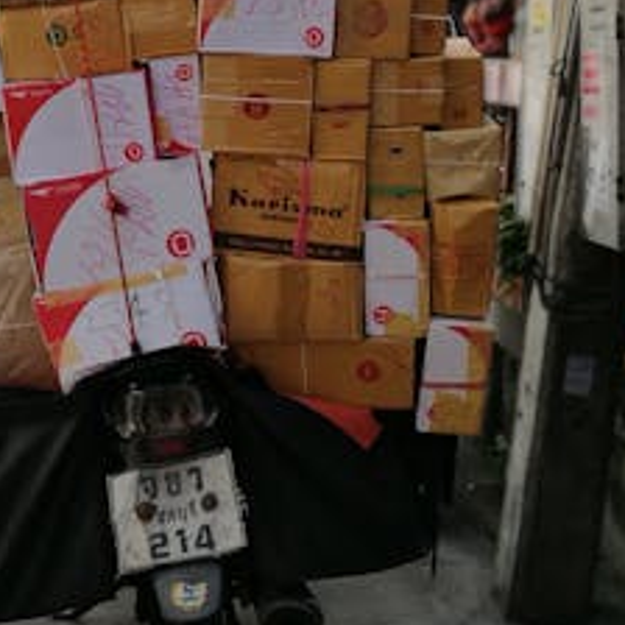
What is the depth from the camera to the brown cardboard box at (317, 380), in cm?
358.0
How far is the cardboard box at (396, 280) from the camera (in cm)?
354.1
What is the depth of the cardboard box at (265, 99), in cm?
350.0
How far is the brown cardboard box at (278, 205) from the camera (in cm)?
352.9
